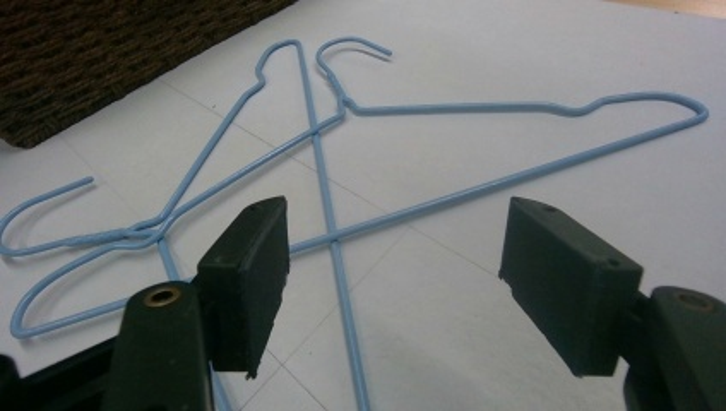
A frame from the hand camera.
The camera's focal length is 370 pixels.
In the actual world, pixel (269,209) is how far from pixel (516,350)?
My estimate is 12.2 cm.

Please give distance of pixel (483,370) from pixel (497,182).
Somewhere around 10.5 cm.

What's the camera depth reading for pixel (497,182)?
Roughly 21.2 cm.

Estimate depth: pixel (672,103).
Close to 23.7 cm.

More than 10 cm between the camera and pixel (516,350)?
Yes

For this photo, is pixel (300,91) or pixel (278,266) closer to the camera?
I'd say pixel (278,266).

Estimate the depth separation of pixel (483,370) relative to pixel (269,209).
Depth difference is 6.0 cm.

